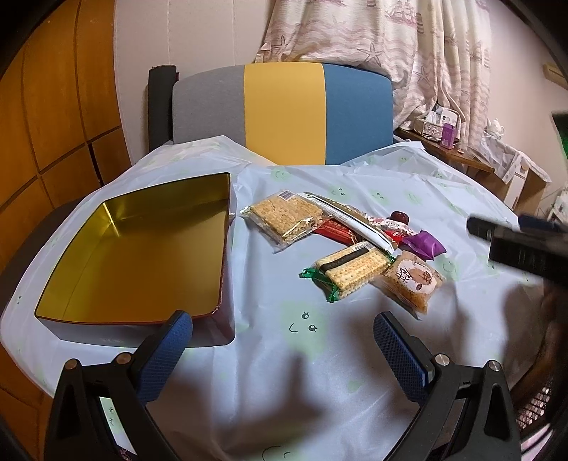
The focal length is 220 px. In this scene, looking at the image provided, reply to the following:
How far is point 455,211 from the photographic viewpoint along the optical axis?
1.205 ft

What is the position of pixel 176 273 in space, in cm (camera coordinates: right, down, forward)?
(-12.9, 3.3, 24.3)

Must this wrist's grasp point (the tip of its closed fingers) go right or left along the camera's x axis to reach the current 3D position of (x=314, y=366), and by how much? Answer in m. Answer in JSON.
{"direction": "right", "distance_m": 0.027}

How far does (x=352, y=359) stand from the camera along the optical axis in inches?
6.46

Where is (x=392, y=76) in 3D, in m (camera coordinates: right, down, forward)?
(0.584, -0.903, 0.771)

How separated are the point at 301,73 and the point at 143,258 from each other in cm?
98.2

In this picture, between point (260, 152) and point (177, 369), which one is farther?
point (260, 152)

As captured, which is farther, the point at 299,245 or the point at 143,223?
the point at 143,223

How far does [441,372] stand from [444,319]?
0.600ft

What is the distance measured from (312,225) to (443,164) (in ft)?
2.651

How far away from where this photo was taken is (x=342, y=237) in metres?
0.278

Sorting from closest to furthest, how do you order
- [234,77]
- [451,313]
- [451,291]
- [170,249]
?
[451,313] < [451,291] < [170,249] < [234,77]

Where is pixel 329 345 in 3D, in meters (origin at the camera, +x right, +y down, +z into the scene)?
(0.042, 0.087, 0.176)

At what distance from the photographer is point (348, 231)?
0.914 feet

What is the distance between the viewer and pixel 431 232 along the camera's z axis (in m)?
0.309

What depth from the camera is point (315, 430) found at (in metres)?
0.119

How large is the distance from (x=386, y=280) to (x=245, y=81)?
999 millimetres

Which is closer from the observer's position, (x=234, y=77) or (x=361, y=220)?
(x=361, y=220)

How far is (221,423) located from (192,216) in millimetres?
296

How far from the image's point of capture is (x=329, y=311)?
20.3 centimetres

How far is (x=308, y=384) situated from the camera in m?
0.150

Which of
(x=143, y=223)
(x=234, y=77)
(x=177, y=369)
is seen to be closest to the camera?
(x=177, y=369)

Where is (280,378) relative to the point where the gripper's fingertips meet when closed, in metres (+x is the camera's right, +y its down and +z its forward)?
(-0.001, 0.072, 0.023)

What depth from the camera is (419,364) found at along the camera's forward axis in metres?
0.061

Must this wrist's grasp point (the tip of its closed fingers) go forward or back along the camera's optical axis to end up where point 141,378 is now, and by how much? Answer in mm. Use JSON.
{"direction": "back", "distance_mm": 76}

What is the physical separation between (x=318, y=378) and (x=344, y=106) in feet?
3.429

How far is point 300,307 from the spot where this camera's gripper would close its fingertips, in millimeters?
82
